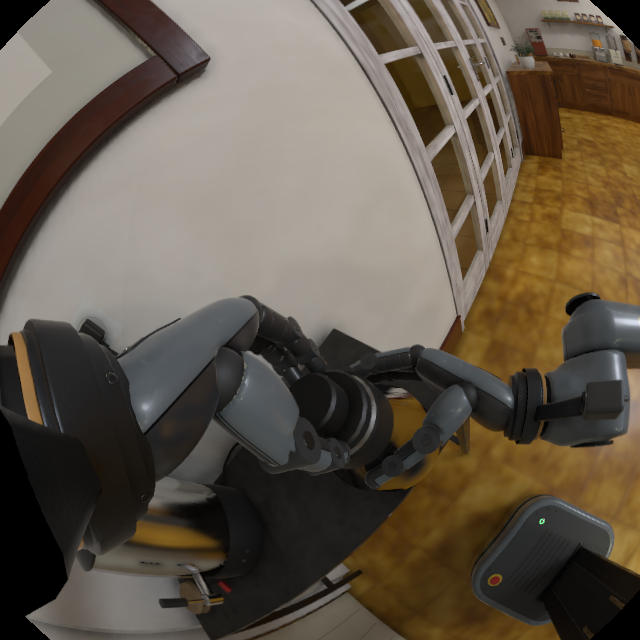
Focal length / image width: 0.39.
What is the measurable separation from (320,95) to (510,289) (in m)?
1.327

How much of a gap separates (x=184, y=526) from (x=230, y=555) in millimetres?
103

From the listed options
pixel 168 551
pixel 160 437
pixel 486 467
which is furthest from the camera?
pixel 486 467

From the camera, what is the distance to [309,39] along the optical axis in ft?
0.921

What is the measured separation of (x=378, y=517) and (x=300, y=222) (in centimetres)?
49.8

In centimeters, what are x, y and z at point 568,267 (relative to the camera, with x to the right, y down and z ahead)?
(143.3, -30.3, 92.5)

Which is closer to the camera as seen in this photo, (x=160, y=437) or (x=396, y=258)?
(x=160, y=437)

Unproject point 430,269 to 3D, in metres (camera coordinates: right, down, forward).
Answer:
(0.366, -0.167, 0.770)

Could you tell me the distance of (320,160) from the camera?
411mm

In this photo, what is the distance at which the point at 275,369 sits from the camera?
0.645 feet

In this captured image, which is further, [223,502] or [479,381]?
[223,502]

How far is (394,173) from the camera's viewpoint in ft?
1.764

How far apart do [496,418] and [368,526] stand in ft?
0.858

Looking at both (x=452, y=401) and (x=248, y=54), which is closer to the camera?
(x=452, y=401)

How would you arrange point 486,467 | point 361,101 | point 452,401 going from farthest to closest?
point 486,467 → point 361,101 → point 452,401

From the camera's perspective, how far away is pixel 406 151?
21.16 inches

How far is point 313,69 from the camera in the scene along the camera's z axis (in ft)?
1.051

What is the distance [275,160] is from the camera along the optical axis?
361mm

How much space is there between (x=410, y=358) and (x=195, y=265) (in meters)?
0.321

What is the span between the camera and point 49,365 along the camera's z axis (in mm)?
27

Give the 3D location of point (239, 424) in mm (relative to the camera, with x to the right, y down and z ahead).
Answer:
(-28, 37, 81)

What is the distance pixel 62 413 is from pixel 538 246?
1.840m

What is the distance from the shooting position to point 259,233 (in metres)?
0.392
